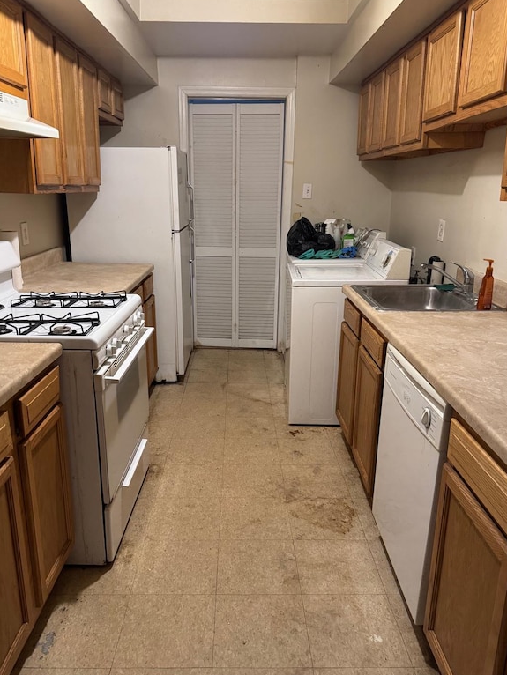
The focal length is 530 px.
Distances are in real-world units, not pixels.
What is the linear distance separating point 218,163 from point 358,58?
55.6 inches

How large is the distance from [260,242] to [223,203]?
443mm

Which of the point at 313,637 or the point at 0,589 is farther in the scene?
the point at 313,637

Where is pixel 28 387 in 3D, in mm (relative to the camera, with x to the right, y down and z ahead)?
(-656, 146, 1522)

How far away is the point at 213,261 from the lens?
4.45 metres

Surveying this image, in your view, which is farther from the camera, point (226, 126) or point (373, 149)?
point (226, 126)

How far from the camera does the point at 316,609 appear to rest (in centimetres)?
181

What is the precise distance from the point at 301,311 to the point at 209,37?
1995mm

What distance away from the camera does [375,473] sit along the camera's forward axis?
220 cm

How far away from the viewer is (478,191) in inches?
101

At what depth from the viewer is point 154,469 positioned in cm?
269

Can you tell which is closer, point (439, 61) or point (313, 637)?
point (313, 637)

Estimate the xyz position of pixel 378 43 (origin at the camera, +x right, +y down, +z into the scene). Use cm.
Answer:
(67, -157, 283)

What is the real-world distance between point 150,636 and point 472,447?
1187 millimetres

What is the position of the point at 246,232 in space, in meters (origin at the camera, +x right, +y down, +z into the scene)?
(-0.06, -0.88, 4.39)

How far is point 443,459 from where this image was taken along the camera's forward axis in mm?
1434

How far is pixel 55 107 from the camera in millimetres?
2503

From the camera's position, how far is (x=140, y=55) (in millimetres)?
3361

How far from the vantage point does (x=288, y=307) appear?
3310 mm

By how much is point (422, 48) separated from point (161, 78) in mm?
2194

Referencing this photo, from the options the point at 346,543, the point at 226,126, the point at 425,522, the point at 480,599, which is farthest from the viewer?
the point at 226,126

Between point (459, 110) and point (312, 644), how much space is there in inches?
80.0

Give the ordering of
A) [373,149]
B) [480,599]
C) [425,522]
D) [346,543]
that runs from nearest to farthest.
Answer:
[480,599], [425,522], [346,543], [373,149]
